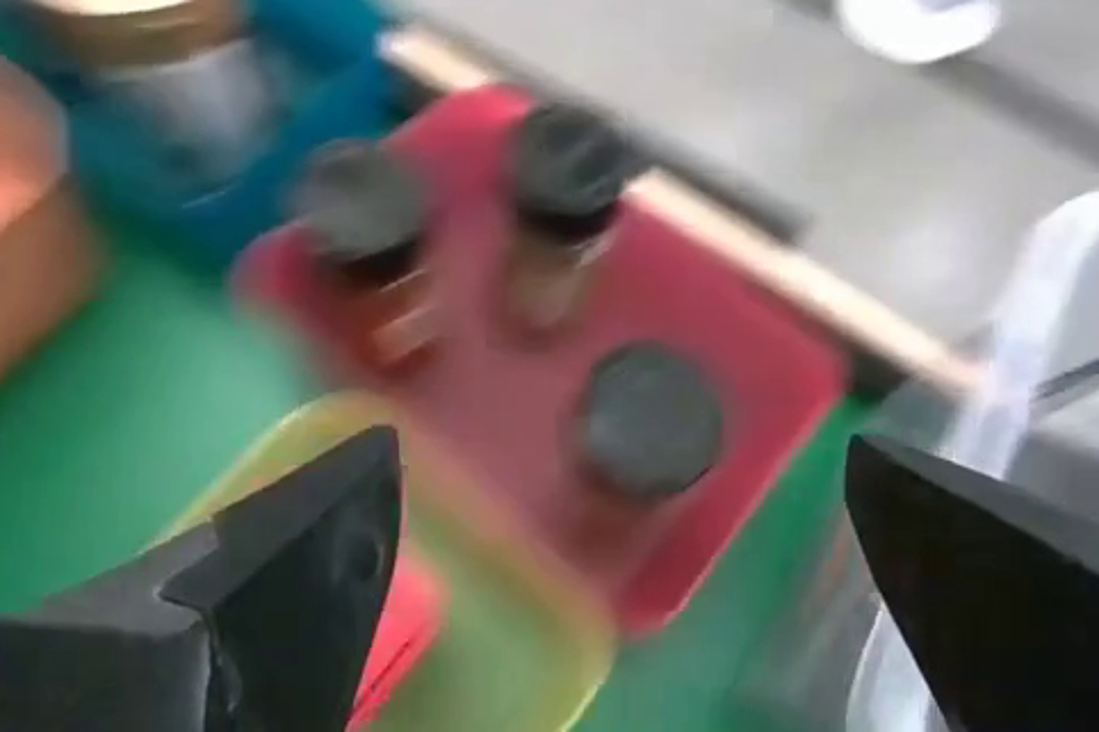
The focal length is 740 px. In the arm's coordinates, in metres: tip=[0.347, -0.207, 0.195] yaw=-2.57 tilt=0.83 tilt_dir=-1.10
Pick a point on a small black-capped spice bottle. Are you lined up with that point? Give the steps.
Small black-capped spice bottle: at (363, 194)
Where the gripper would land, going straight down: (545, 592)
Offset right in the image ~ -0.063 m
Offset up in the image ~ 0.104 m
Image right, in the arm's axes = (cos(yaw), sin(yaw)) = (cos(-2.57), sin(-2.57)) = (-0.841, -0.541)
Image up, in the arm's axes = (-sin(yaw), cos(yaw)) = (0.541, -0.841)
Move = offset right * image right + offset up * image up = -0.063 * (-0.841, -0.541) + 0.104 * (0.541, -0.841) = (0.109, -0.053) m
Goal = tip + move = (0.347, -0.207) + (0.109, -0.053) = (0.456, -0.260) m
Length of the move = sqrt(0.109**2 + (-0.053)**2) = 0.121 m
Lined up (within 0.02 m)? 0.121 >= 0.02, so no
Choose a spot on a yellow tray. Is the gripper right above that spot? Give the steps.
Yellow tray: at (505, 680)
Where the gripper would land, going straight down: (545, 592)
Offset right in the image ~ -0.011 m
Offset up in the image ~ -0.026 m
Image right, in the arm's axes = (cos(yaw), sin(yaw)) = (cos(-2.57), sin(-2.57)) = (-0.841, -0.541)
Image up, in the arm's axes = (-sin(yaw), cos(yaw)) = (0.541, -0.841)
Move = offset right * image right + offset up * image up = -0.011 * (-0.841, -0.541) + (-0.026) * (0.541, -0.841) = (-0.005, 0.028) m
Goal = tip + move = (0.347, -0.207) + (-0.005, 0.028) = (0.342, -0.179) m
Length of the move = sqrt((-0.005)**2 + 0.028**2) = 0.028 m
Lined up (within 0.02 m)? 0.028 >= 0.02, so no
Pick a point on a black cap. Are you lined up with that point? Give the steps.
Black cap: at (648, 400)
Where the gripper would land, going straight down: (545, 592)
Offset right in the image ~ 0.024 m
Offset up in the image ~ 0.045 m
Image right, in the arm's axes = (cos(yaw), sin(yaw)) = (cos(-2.57), sin(-2.57)) = (-0.841, -0.541)
Image up, in the arm's axes = (-sin(yaw), cos(yaw)) = (0.541, -0.841)
Move = offset right * image right + offset up * image up = 0.024 * (-0.841, -0.541) + 0.045 * (0.541, -0.841) = (0.004, -0.051) m
Goal = tip + move = (0.347, -0.207) + (0.004, -0.051) = (0.351, -0.258) m
Length of the move = sqrt(0.004**2 + (-0.051)**2) = 0.051 m
Lined up (within 0.02 m)? 0.051 >= 0.02, so no
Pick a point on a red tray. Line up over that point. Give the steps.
Red tray: at (491, 395)
Where the gripper would land, going straight down: (545, 592)
Offset right in the image ~ -0.021 m
Offset up in the image ~ 0.082 m
Image right, in the arm's axes = (cos(yaw), sin(yaw)) = (cos(-2.57), sin(-2.57)) = (-0.841, -0.541)
Image up, in the arm's axes = (-sin(yaw), cos(yaw)) = (0.541, -0.841)
Move = offset right * image right + offset up * image up = -0.021 * (-0.841, -0.541) + 0.082 * (0.541, -0.841) = (0.062, -0.058) m
Goal = tip + move = (0.347, -0.207) + (0.062, -0.058) = (0.409, -0.265) m
Length of the move = sqrt(0.062**2 + (-0.058)**2) = 0.085 m
Already lined up (within 0.02 m)? 0.085 >= 0.02, so no
